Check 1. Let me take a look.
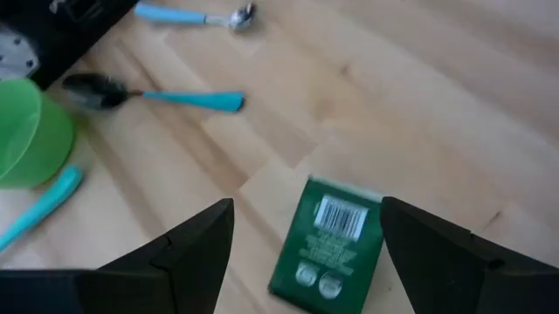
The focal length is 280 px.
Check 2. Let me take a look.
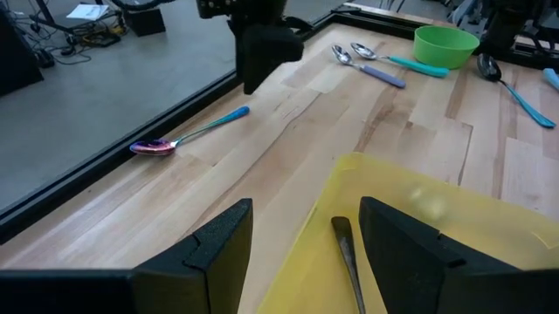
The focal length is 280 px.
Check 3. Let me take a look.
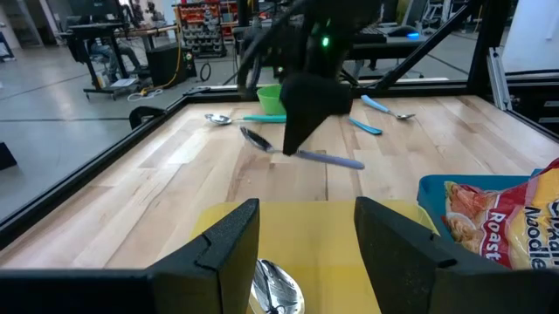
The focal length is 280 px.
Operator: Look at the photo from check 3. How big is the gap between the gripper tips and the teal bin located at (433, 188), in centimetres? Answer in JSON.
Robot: {"estimate_cm": 20.1}
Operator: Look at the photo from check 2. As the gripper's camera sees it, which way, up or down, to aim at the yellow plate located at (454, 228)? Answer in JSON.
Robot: {"estimate": "down"}
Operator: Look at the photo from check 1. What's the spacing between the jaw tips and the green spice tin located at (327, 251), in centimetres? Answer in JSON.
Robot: {"estimate_cm": 7.7}
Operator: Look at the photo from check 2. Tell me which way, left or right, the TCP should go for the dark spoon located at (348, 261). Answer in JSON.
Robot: {"estimate": "right"}
